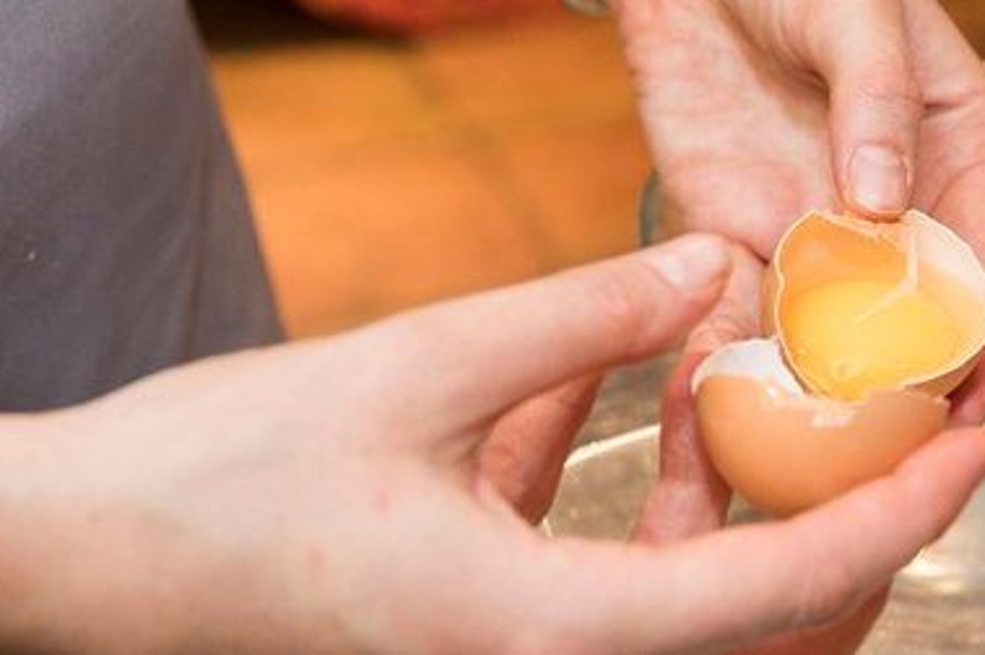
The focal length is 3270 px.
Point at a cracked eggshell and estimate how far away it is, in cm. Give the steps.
Pixel: (801, 430)
Opposite edges: (697, 414), (923, 443)
Size in the image = √((923 − 697)² + (443 − 414)²) = 228 px
Physical size ≈ 4.6 cm
Depth = focal length × physical size ÷ size in the image = 3270 × 4.6 ÷ 228 = 66.0 cm
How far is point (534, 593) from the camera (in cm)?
57.2
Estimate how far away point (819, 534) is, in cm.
58.3
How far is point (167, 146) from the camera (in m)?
0.817
